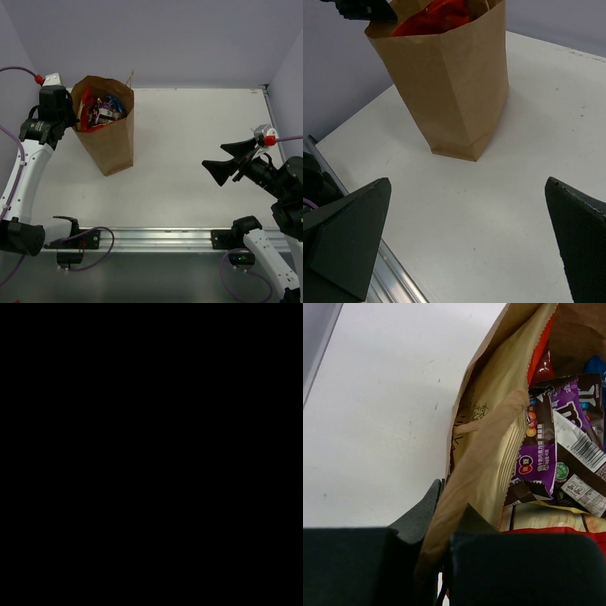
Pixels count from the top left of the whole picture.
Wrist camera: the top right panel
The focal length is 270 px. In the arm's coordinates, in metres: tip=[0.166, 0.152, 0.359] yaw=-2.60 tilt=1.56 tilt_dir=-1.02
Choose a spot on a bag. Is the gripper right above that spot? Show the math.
Bag: pixel (450, 80)
Spot straight below the gripper: (528, 293)
Gap right in the picture ~ -0.066 m
Gap up in the picture ~ 0.270 m
Picture right, in the arm's axes = (cos(yaw), sin(yaw)) = (cos(-2.60), sin(-2.60)) = (-0.857, -0.516)
Picture up, in the arm's axes = (-sin(yaw), cos(yaw)) = (0.516, -0.857)
Move = gap right * picture right + gap up * picture up = -0.066 * (-0.857, -0.516) + 0.270 * (0.516, -0.857) = (0.196, -0.197) m
New position = tip + move = (0.166, 0.152) + (0.196, -0.197) = (0.362, -0.045) m
Length of the move = sqrt(0.196**2 + (-0.197)**2) = 0.278 m
Lined up (within 0.02 m)? 0.278 >= 0.02, so no
